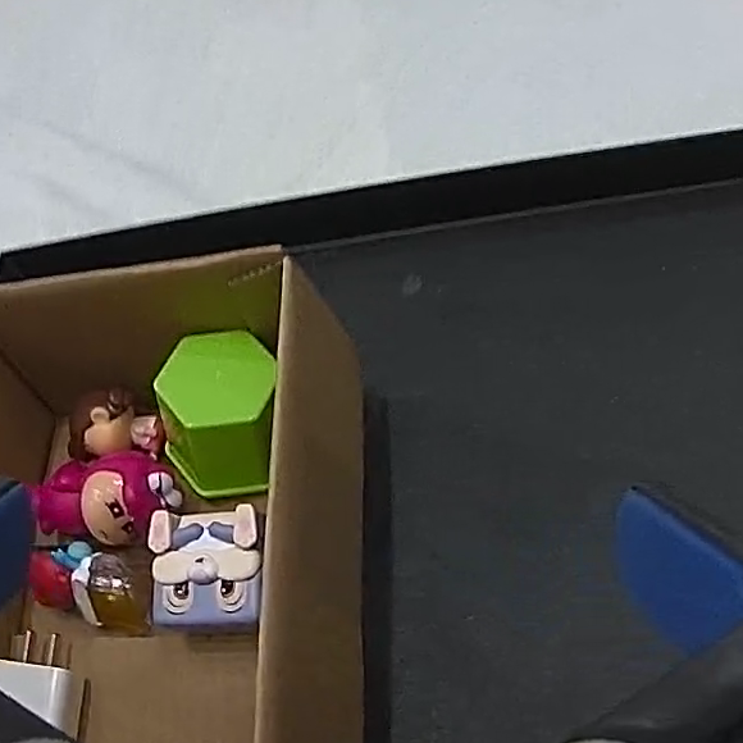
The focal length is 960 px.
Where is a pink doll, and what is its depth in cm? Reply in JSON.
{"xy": [106, 498], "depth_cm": 35.4}
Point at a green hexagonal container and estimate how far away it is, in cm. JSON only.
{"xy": [214, 388], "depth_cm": 35.3}
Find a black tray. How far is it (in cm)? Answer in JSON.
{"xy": [569, 331], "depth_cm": 39.3}
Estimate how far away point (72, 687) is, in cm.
32.8
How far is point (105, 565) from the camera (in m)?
0.34
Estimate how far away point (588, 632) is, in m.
0.32
